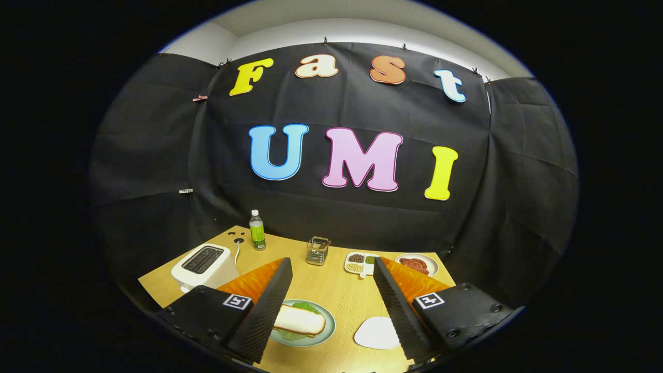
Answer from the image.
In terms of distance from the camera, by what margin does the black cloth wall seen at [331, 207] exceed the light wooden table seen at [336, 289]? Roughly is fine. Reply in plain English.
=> Around 0.32 m deeper.
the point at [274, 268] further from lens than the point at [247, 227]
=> no
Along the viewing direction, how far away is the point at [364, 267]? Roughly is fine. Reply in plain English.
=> The point at [364, 267] sits about 0.60 m away.
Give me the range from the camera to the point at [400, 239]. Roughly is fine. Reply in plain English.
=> 0.81 m.
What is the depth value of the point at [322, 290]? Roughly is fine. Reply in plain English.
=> Approximately 0.48 m.
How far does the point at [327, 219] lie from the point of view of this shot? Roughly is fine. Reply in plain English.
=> I'd say 0.82 m.
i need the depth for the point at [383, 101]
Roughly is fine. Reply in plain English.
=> Approximately 0.69 m.
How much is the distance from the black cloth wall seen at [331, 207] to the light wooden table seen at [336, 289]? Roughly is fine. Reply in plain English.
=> I'd say 0.44 m.
